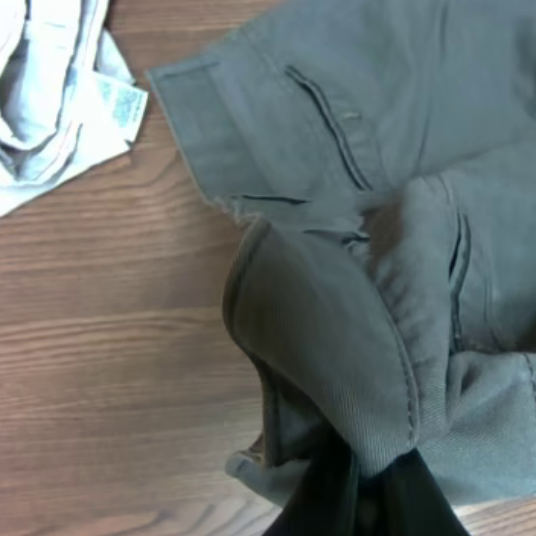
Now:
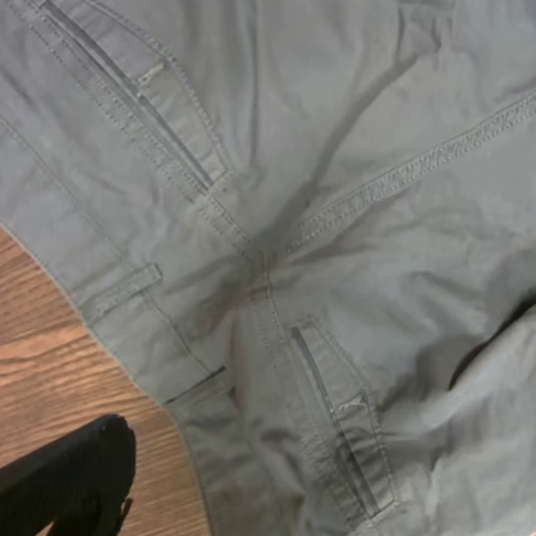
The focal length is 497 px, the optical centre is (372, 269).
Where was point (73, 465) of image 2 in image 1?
on the gripper
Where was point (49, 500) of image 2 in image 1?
on the gripper
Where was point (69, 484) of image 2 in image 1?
on the gripper
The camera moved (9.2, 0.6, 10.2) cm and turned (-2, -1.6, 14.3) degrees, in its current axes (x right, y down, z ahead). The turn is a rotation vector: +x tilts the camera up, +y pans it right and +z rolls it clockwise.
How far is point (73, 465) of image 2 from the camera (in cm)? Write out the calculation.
Match in image 1: it moves with the camera, so can't triangulate
Depth by eye: about 7.7 cm
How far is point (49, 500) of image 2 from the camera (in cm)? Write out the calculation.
Match in image 1: it moves with the camera, so can't triangulate
Depth by eye: about 7.1 cm
